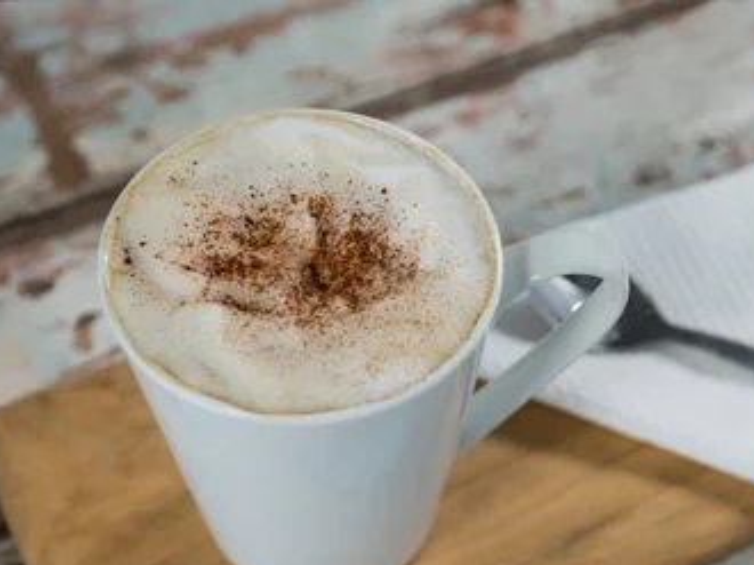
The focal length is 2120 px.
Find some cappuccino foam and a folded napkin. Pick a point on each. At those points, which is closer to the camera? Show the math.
Cappuccino foam: pixel (300, 264), depth ≈ 42.9 cm
Folded napkin: pixel (743, 412), depth ≈ 52.9 cm
Compare the depths: 42.9 < 52.9
Closer: cappuccino foam
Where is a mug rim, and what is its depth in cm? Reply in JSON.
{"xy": [334, 410], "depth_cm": 41.4}
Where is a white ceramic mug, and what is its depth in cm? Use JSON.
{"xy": [364, 451], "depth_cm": 43.2}
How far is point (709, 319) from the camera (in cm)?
54.4
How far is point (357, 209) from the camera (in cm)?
43.9
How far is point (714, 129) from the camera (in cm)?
60.7
